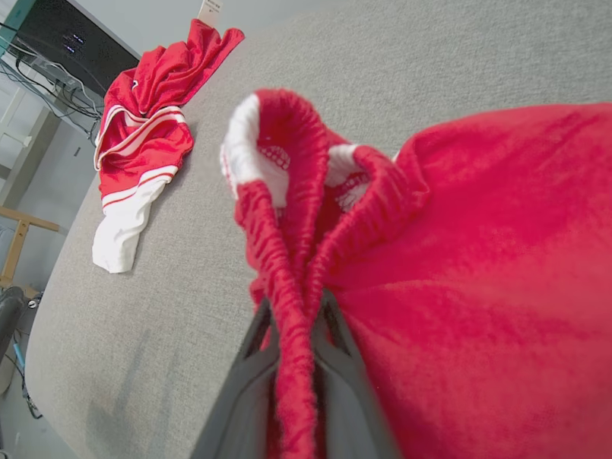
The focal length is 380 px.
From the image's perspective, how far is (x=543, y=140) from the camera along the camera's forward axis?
0.125m

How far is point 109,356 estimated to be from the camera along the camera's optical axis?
0.325 metres

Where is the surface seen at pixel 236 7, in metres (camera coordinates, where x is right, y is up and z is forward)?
(-0.137, 0.427, 0.758)

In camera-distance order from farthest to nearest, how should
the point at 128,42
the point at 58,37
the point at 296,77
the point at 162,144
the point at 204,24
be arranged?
the point at 58,37 → the point at 128,42 → the point at 204,24 → the point at 162,144 → the point at 296,77

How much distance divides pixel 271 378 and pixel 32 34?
193.8cm

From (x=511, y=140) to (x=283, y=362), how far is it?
0.104 metres

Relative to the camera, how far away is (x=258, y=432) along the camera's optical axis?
0.201 ft

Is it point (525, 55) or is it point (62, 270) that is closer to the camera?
point (525, 55)

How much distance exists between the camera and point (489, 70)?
0.700 ft

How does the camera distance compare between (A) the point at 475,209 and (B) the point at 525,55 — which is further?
(B) the point at 525,55

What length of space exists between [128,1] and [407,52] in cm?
81.6

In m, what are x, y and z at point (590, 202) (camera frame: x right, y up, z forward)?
(0.088, 0.008, 0.119)

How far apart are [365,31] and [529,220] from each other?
9.21 inches

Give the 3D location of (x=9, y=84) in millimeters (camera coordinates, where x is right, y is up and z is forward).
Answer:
(-1875, 918, 2346)

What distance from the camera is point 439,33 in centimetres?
25.1

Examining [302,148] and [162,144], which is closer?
[302,148]

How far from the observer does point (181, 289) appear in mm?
289

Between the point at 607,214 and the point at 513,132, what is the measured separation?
3.8cm

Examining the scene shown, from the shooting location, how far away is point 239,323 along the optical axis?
0.781 ft

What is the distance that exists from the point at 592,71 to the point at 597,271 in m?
0.120

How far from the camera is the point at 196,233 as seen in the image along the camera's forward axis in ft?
1.002

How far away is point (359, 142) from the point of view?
0.241 meters

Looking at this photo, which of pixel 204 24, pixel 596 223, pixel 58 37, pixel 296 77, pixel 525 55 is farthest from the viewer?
pixel 58 37
